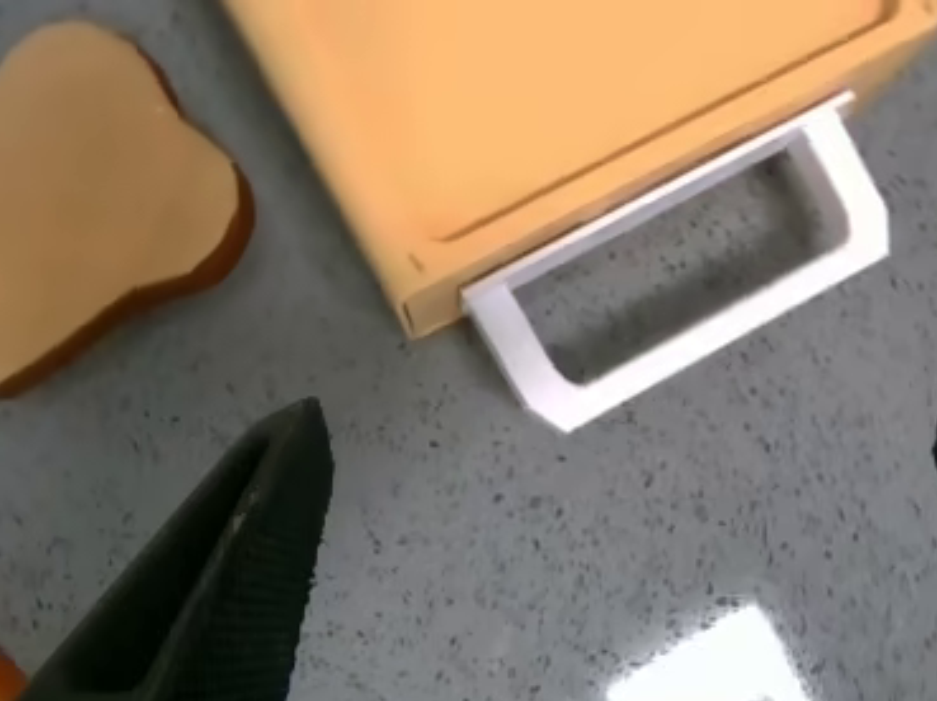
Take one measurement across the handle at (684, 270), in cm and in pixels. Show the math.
Actual span ≈ 14.5 cm
Endpoints: (501, 368), (867, 174)
Span in the image = √((867 − 501)² + (368 − 174)²) = 414 px
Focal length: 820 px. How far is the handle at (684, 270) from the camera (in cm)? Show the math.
Distance = focal length × actual span / span in the image = 820 × 14.5 / 414 = 28.7 cm
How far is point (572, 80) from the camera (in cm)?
24.3
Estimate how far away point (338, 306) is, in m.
0.30
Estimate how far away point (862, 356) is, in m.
0.33
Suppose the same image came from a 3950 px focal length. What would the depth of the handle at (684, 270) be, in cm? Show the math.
Distance = focal length × actual span / span in the image = 3950 × 14.5 / 414 = 138.3 cm
